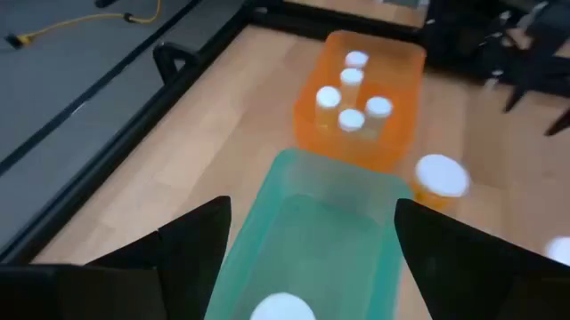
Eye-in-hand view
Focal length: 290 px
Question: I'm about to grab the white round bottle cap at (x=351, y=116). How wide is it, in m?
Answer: 0.027 m

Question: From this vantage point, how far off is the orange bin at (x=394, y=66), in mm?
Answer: 384 mm

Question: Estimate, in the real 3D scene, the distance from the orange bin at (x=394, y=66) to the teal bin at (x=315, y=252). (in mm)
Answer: 266 mm

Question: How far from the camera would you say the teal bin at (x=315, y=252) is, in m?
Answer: 0.286 m

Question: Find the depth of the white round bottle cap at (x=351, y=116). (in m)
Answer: 0.306 m

